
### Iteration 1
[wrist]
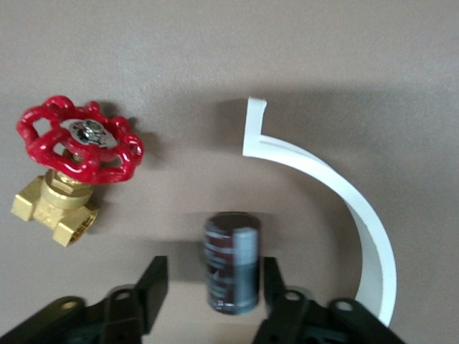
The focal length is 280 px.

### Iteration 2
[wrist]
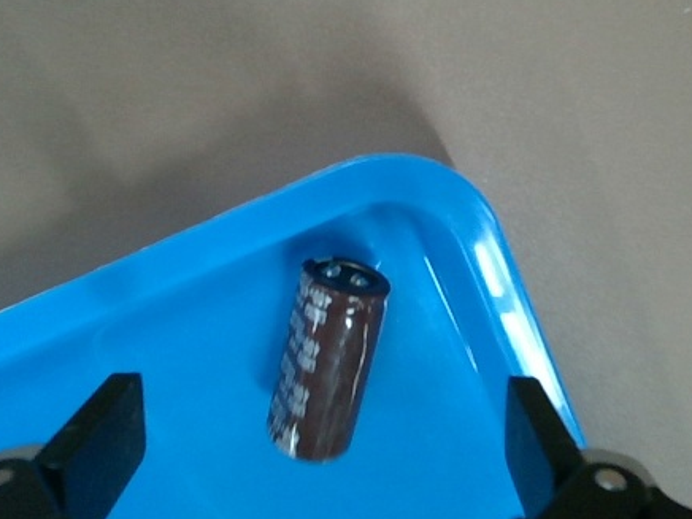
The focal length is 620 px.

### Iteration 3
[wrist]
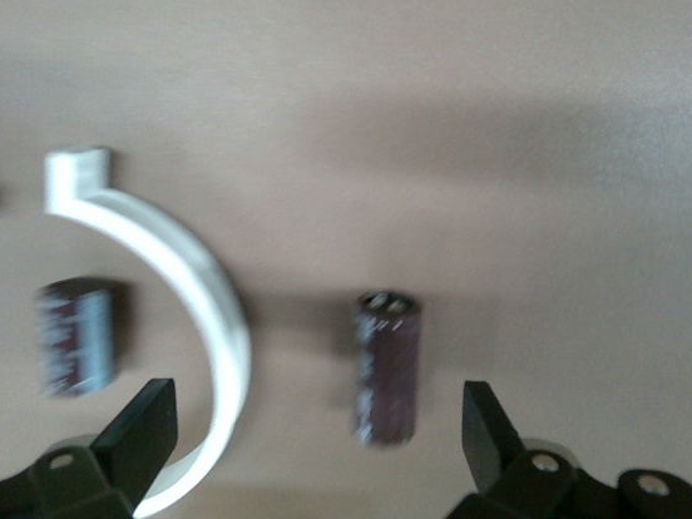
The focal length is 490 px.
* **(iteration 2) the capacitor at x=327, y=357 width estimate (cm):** 2.8
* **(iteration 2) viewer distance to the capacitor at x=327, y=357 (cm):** 19.0
